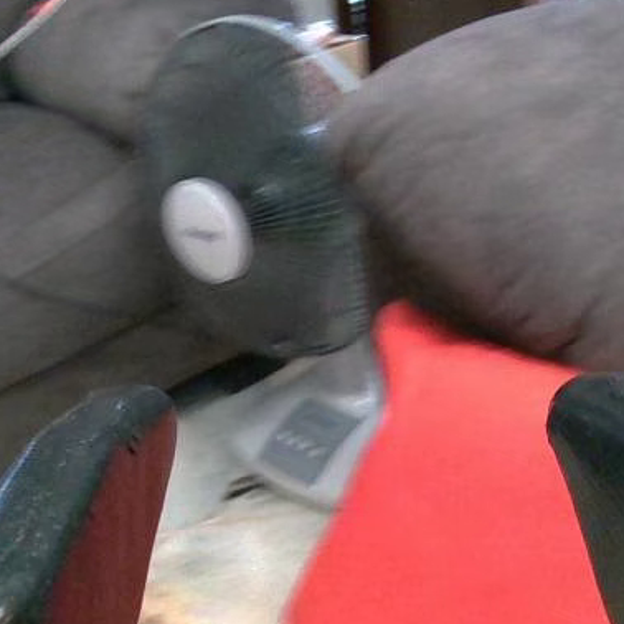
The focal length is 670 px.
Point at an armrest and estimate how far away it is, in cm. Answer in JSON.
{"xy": [88, 65], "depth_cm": 80.1}
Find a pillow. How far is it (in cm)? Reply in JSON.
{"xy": [601, 180], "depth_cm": 32.9}
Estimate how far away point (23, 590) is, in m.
0.057
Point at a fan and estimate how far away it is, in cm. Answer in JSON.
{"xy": [248, 197], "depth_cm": 59.3}
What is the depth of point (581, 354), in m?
0.339
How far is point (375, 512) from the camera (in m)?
0.357
